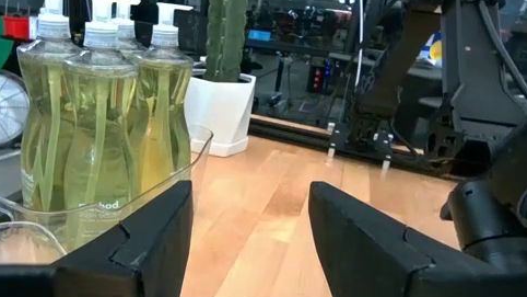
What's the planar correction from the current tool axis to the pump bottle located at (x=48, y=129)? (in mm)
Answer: 174 millimeters to the left, then 52 millimeters down
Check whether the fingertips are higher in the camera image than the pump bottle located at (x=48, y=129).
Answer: no
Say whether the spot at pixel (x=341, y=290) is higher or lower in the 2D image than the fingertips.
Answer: lower
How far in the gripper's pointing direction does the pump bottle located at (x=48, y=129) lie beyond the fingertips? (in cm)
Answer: 21.9 centimeters
